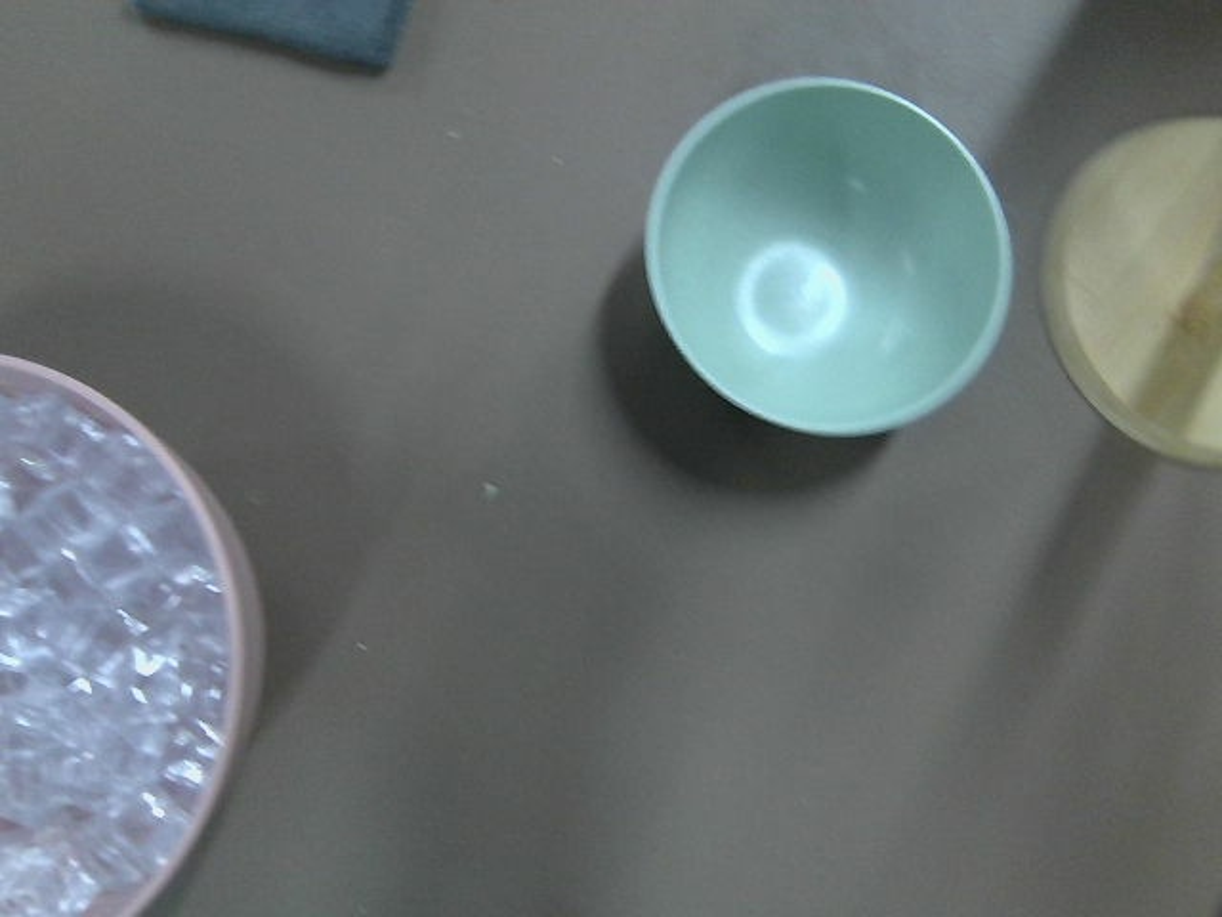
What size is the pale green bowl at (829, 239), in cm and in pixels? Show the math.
Actual span ≈ 13.5 cm
Edges: (646, 256), (1011, 256)
Span in pixels = 1011 − 646 = 365 px
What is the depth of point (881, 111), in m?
0.338
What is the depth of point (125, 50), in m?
0.392
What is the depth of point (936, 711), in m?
0.361
